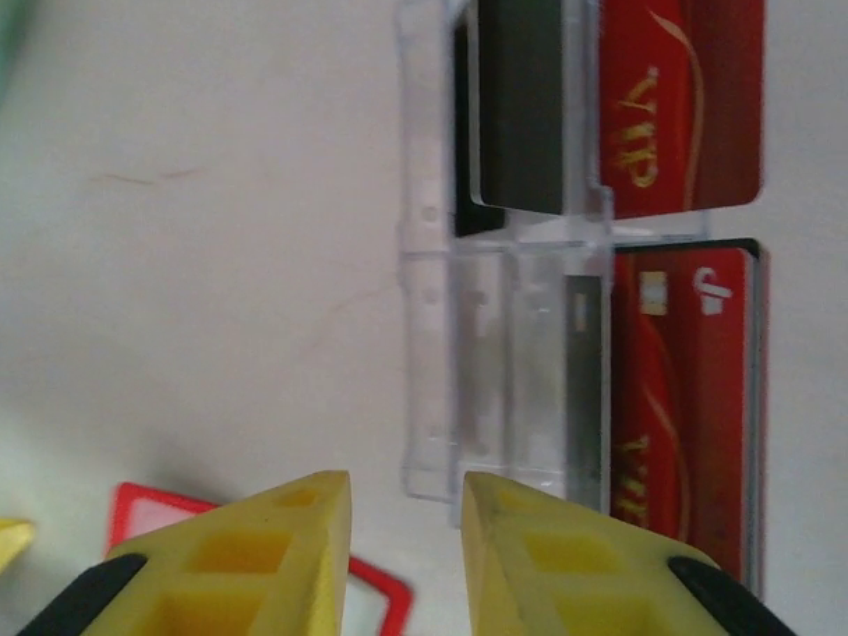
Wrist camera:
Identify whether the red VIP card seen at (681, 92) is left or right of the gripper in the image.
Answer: Right
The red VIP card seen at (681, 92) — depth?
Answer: 5.1 inches
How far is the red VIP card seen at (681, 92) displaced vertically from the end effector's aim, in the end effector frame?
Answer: 2.3 inches up
